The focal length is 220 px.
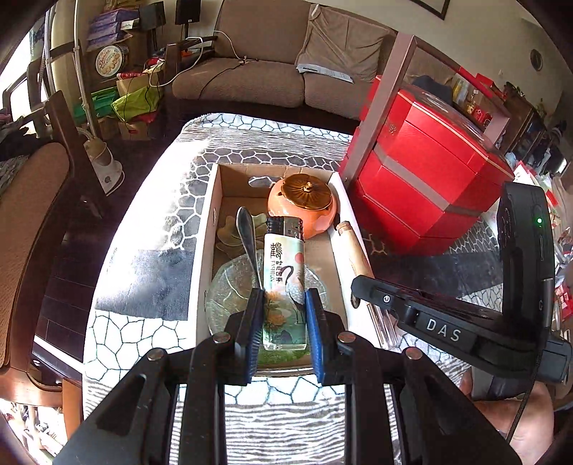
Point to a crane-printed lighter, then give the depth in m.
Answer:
(284,261), 0.130 m

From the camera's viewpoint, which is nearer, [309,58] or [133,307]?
[133,307]

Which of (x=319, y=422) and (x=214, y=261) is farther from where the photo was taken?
(x=214, y=261)

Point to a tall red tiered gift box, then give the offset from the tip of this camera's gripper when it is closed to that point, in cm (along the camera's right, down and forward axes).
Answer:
[426, 171], offset (17.3, -11.9, 9.2)

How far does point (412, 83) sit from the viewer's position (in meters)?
1.03

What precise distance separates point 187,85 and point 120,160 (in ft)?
1.87

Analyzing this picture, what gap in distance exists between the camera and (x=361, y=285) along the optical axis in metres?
0.17

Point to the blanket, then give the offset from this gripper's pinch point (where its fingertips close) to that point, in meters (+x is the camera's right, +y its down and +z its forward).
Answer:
(143, 272), offset (-0.185, 0.007, 0.111)

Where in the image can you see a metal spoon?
(246, 235)

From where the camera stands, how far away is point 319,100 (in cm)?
85.0

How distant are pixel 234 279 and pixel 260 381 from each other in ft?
0.40

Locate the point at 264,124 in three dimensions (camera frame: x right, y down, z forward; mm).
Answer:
(-51, -280, 483)

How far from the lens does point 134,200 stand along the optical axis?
11.84 inches

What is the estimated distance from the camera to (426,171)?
0.733 feet

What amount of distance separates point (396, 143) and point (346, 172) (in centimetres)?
12.1

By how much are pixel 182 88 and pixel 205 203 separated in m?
0.91

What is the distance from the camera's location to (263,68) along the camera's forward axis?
0.83 metres

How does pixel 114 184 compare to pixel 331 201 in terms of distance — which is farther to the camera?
pixel 114 184

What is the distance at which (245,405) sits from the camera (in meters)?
0.18

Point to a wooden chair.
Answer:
(31,229)

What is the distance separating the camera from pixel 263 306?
11.6 centimetres

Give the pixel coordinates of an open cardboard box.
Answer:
(210, 229)

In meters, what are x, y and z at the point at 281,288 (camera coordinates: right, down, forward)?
(-0.003, 0.028, 0.123)
